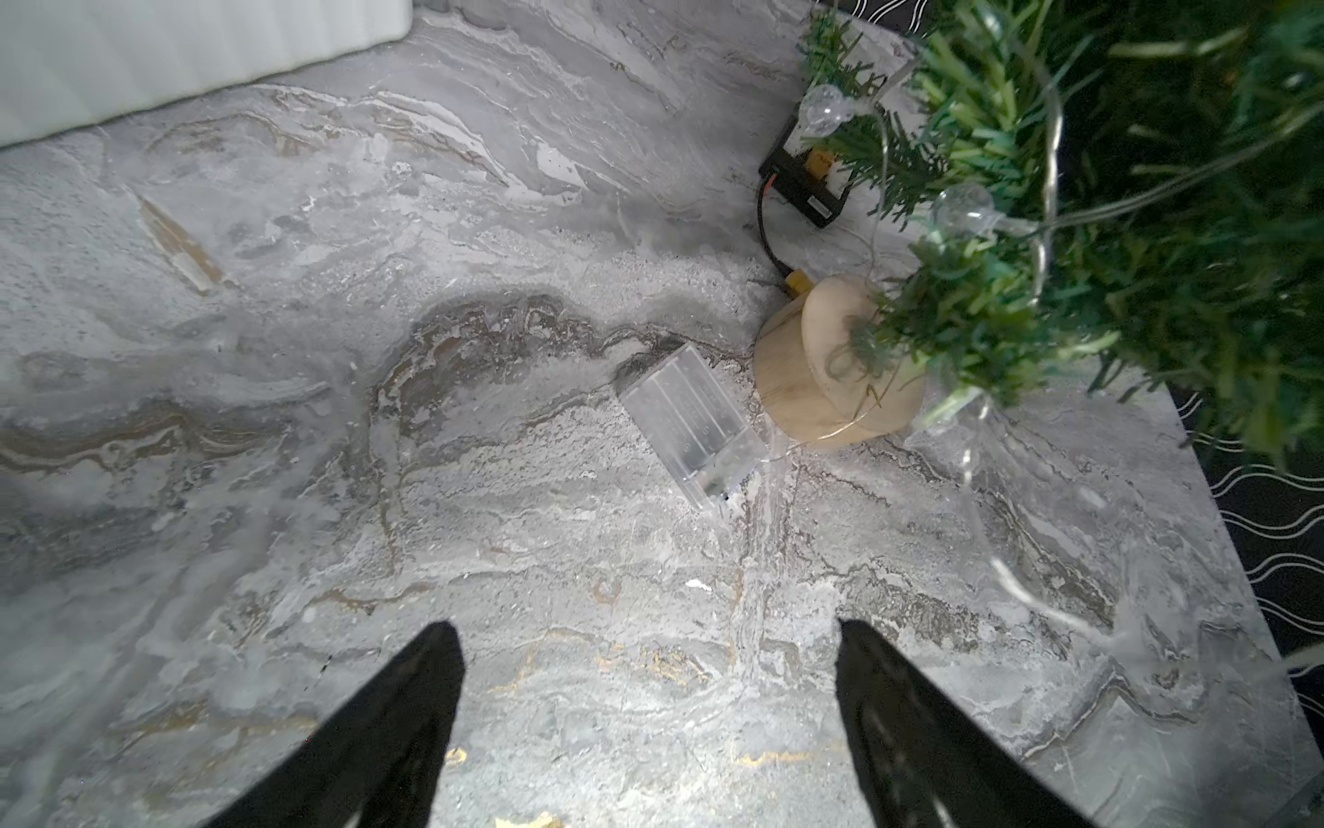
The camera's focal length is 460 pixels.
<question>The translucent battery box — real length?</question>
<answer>About 0.076 m.</answer>
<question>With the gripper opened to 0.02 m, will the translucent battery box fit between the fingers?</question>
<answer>no</answer>
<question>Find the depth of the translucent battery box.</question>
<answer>The camera is 0.254 m from the translucent battery box.</answer>
